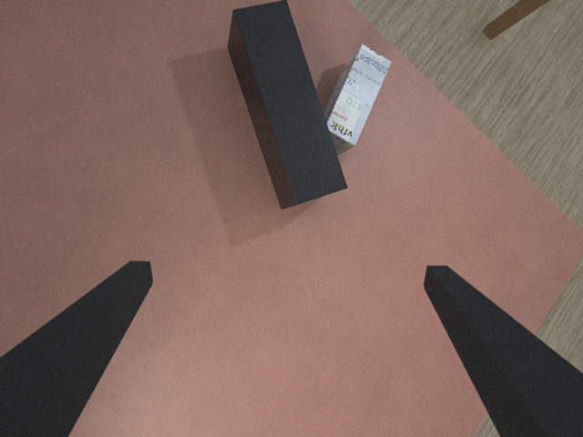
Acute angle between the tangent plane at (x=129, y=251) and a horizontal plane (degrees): 0 degrees
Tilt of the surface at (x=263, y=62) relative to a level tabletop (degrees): 0 degrees
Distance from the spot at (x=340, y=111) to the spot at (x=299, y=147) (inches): 3 in
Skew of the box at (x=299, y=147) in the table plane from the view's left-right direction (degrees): 71 degrees
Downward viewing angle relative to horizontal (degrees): 76 degrees
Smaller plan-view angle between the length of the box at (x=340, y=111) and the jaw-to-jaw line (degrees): 66 degrees
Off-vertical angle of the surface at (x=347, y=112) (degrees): 90 degrees
